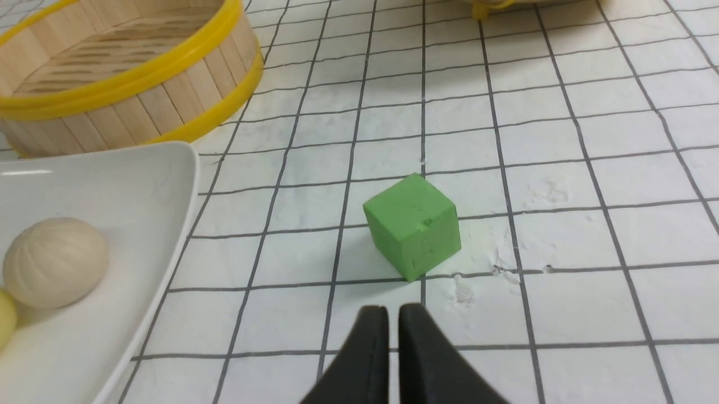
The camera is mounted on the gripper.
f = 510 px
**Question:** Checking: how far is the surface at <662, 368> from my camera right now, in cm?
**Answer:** The depth is 20.4 cm.

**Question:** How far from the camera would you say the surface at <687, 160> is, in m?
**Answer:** It's roughly 0.280 m from the lens.

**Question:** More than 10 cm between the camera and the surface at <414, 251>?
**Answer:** Yep.

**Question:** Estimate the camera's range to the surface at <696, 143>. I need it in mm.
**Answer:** I'd estimate 287 mm.

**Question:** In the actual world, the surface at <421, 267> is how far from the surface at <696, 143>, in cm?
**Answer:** Close to 17.3 cm.

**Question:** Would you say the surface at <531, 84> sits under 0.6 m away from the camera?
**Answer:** Yep.

